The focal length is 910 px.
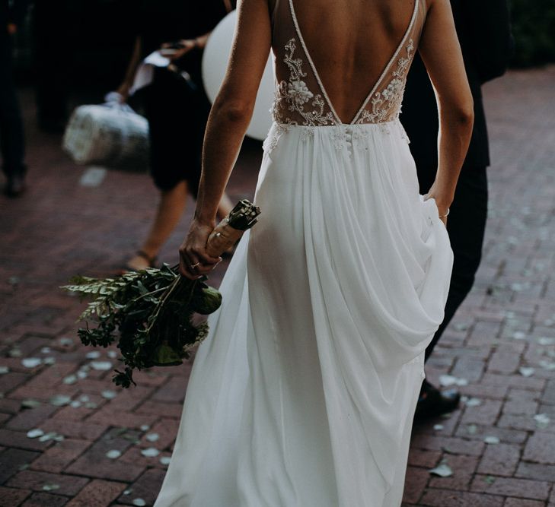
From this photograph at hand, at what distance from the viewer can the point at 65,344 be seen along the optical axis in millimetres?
4750

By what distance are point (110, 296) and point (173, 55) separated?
263 centimetres

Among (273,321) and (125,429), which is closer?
(273,321)

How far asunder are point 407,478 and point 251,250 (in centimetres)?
125

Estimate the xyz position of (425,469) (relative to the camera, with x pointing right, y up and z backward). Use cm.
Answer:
(58, -84, -353)

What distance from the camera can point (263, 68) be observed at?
254 cm

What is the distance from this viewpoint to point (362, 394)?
8.71ft

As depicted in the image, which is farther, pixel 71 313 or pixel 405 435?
pixel 71 313

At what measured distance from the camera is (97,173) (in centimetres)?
823

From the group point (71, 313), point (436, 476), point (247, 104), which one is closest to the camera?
point (247, 104)

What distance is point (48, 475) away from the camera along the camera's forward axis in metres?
3.49

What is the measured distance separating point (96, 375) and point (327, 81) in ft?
7.80

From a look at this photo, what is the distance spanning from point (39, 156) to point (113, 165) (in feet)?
13.1

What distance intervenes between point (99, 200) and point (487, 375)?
4.34 metres

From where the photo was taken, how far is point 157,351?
2.78 m

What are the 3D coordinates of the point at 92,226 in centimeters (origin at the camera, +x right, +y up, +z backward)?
(-140, 20, -689)

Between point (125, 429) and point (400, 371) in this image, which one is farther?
point (125, 429)

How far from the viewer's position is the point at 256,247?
273 cm

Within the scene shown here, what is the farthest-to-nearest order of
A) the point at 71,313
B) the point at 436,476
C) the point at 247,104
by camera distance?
the point at 71,313
the point at 436,476
the point at 247,104

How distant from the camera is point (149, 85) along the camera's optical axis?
5.39 m

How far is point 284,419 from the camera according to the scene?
274 cm

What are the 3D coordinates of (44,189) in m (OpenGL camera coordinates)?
(-2.05, 0.56, -8.00)

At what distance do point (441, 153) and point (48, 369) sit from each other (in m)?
2.44
